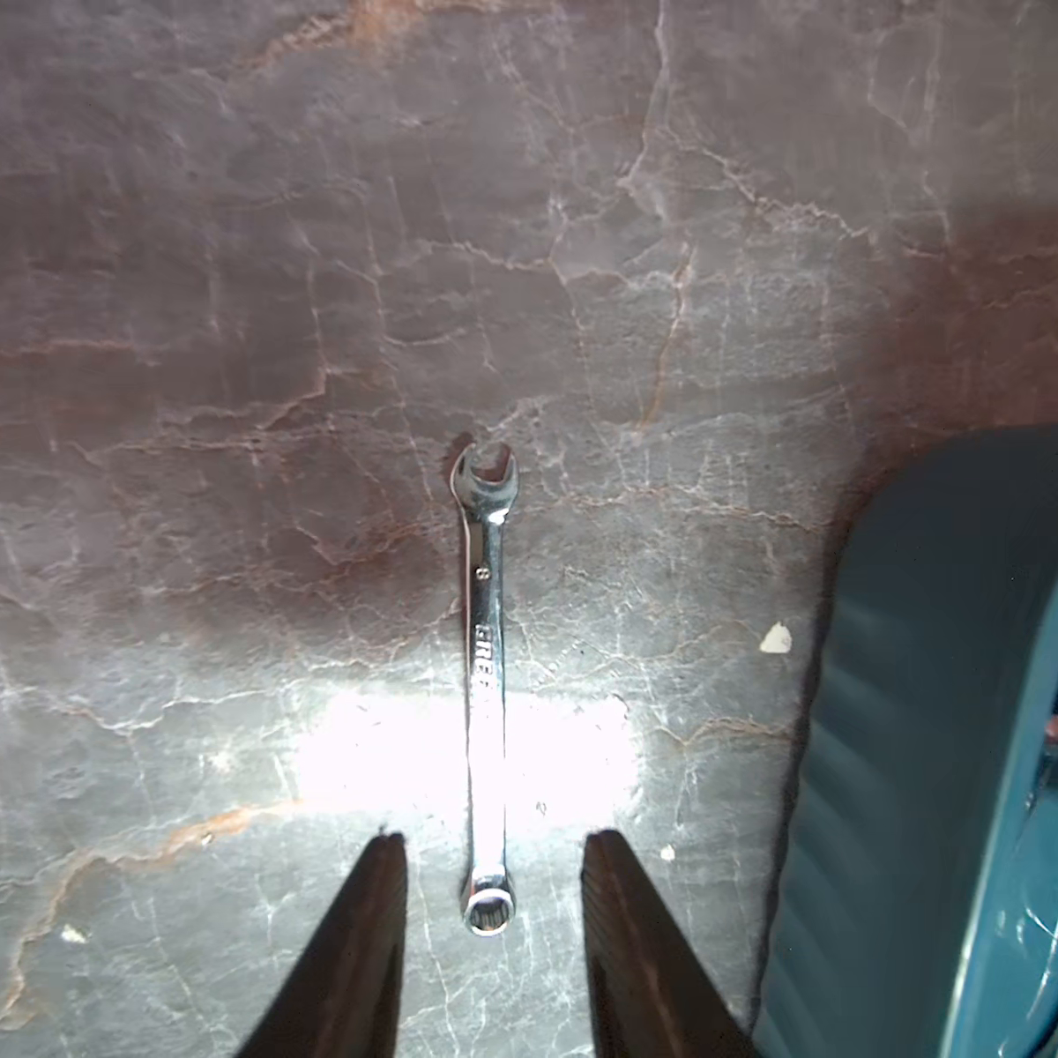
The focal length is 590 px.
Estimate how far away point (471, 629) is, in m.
0.150
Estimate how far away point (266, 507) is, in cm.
13.9
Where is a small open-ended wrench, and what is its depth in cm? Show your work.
Location: (486, 497)
Edges: (483, 477), (483, 935)
Size in the image = 935 - 477 = 458 px
Real size ≈ 11.6 cm
Distance from the camera = focal length * real size / size in the image = 590 * 11.6 / 458 = 14.9 cm
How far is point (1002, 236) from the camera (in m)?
0.155
